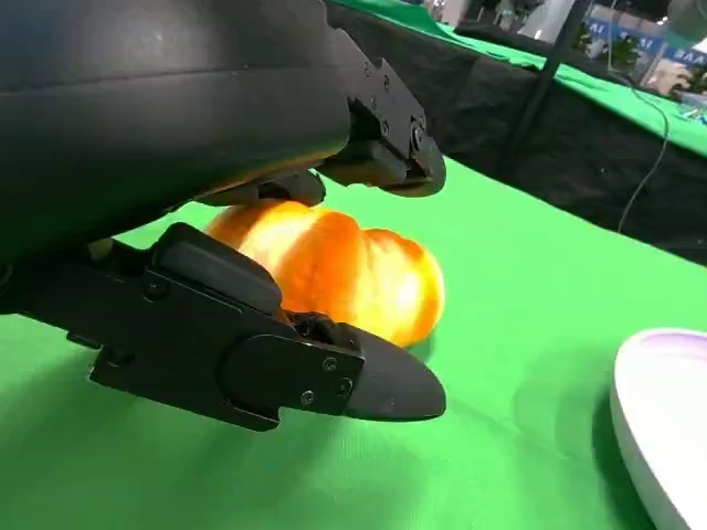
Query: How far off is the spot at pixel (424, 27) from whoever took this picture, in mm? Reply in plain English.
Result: Along the camera's viewing axis, the spot at pixel (424, 27) is 878 millimeters out.
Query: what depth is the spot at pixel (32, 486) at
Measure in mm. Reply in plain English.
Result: The camera sees the spot at pixel (32, 486) at a depth of 108 millimeters.
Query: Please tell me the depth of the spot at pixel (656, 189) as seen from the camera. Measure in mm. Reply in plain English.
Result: Measured from the camera, the spot at pixel (656, 189) is 760 millimeters away.
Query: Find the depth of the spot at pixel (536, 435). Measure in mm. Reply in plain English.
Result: The range from the camera to the spot at pixel (536, 435) is 170 millimeters.
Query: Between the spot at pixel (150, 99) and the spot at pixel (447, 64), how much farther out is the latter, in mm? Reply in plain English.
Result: The offset in depth of the spot at pixel (447, 64) relative to the spot at pixel (150, 99) is 756 millimeters.
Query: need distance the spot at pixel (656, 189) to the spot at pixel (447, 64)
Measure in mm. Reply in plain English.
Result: The actual distance between the spot at pixel (656, 189) and the spot at pixel (447, 64) is close to 437 millimeters.
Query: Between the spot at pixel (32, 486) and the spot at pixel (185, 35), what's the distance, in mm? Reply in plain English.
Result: A string stretched from the spot at pixel (32, 486) to the spot at pixel (185, 35) would measure 115 millimeters.
